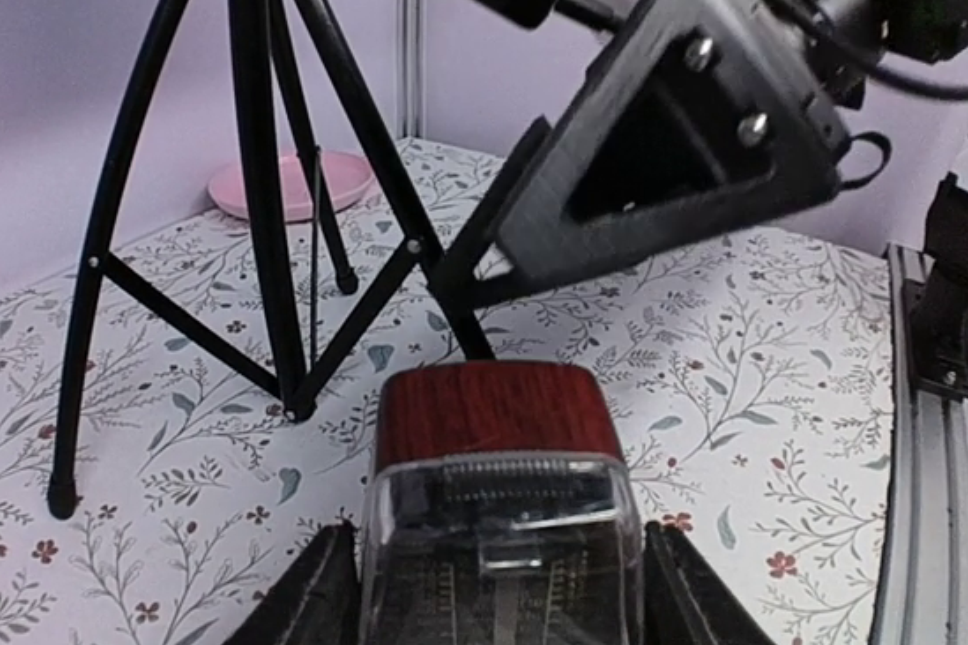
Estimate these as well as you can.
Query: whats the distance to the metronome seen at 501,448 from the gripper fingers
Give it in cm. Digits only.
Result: 2.8
